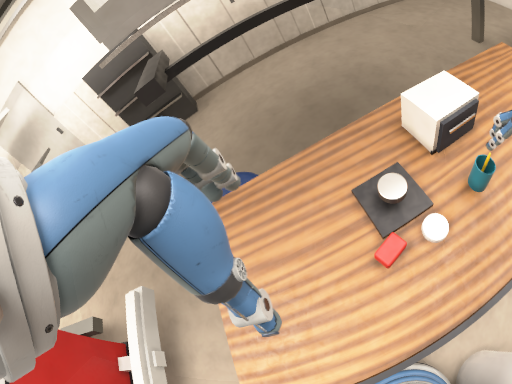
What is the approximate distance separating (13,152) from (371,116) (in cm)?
576.6

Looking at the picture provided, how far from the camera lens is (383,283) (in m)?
0.580

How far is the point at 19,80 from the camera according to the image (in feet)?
7.658

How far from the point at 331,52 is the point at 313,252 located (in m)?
3.141

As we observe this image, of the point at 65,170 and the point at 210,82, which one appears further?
the point at 210,82

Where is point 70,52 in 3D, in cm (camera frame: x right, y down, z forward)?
(-285.6, -214.8, 250.2)

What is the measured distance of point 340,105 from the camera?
2234 mm

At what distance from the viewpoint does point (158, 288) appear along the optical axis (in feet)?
6.653

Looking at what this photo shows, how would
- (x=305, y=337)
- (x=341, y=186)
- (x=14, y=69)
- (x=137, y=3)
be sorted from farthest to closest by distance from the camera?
(x=14, y=69), (x=137, y=3), (x=341, y=186), (x=305, y=337)

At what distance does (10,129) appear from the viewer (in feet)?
8.981

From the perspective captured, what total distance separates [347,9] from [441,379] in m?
4.871

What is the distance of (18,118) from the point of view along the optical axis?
106.47 inches

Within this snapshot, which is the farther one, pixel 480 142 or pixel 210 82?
pixel 210 82

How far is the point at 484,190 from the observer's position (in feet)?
1.762

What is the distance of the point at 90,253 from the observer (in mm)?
69

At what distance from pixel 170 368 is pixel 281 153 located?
2155 millimetres

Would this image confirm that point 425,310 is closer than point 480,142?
Yes

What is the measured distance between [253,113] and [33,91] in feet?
12.528

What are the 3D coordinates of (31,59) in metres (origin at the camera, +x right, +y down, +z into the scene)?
(-3.582, -2.114, 2.232)

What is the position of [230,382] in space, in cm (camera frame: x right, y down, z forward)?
(-17.6, 131.7, 130.4)

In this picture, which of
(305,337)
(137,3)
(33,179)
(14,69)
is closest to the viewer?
(33,179)

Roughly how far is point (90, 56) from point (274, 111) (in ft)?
9.836

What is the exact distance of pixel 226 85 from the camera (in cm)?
360.0
